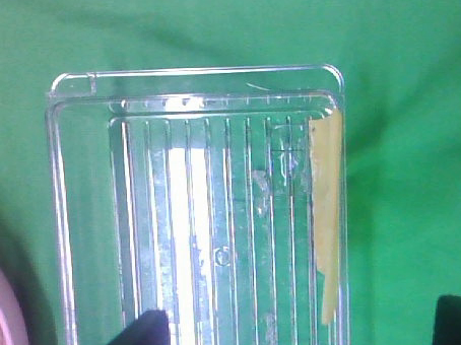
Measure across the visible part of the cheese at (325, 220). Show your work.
Actual size ≈ 11.4 cm
Edge pixels: (325, 117), (325, 324)
Apparent size = 324 - 117 = 207 px
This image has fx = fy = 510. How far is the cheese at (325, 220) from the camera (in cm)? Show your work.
Distance = focal length × actual size / apparent size = 510 × 11.4 / 207 = 28.1 cm
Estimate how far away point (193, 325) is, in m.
0.28
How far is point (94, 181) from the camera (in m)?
0.28
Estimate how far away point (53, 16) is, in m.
0.27
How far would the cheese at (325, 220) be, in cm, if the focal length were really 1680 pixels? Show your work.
Distance = focal length × actual size / apparent size = 1680 × 11.4 / 207 = 92.5 cm
